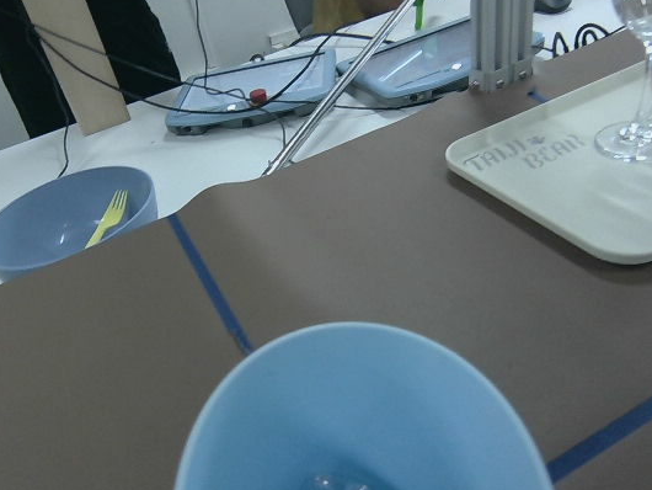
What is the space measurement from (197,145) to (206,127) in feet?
0.15

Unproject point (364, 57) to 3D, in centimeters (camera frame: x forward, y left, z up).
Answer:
(92.7, -6.2, 30.0)

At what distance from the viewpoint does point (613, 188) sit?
518 mm

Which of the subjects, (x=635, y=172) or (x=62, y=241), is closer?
(x=635, y=172)

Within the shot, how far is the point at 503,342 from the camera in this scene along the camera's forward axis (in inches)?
15.43

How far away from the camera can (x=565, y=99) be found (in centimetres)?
65.2

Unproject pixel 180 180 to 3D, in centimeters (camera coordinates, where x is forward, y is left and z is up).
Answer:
(84.6, 21.6, 9.6)

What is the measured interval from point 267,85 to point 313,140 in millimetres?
184

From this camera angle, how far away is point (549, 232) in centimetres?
48.7

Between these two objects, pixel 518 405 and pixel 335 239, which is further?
pixel 335 239

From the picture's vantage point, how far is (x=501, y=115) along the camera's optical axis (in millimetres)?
661

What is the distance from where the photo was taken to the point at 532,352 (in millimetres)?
381

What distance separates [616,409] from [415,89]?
2.012 ft

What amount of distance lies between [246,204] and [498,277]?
28.1cm

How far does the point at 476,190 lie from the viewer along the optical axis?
0.56 m

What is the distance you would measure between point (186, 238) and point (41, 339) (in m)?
0.16

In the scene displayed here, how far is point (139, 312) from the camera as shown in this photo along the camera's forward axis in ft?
1.61

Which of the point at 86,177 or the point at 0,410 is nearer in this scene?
the point at 0,410

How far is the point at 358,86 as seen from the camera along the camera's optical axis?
3.193ft

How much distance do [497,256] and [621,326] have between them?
111 mm

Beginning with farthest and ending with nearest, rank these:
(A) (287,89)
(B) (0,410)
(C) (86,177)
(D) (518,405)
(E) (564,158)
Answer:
(A) (287,89)
(C) (86,177)
(E) (564,158)
(B) (0,410)
(D) (518,405)

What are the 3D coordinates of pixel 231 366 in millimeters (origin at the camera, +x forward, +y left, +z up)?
(420, 70, -90)

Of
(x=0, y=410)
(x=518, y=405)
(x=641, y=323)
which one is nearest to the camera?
(x=518, y=405)
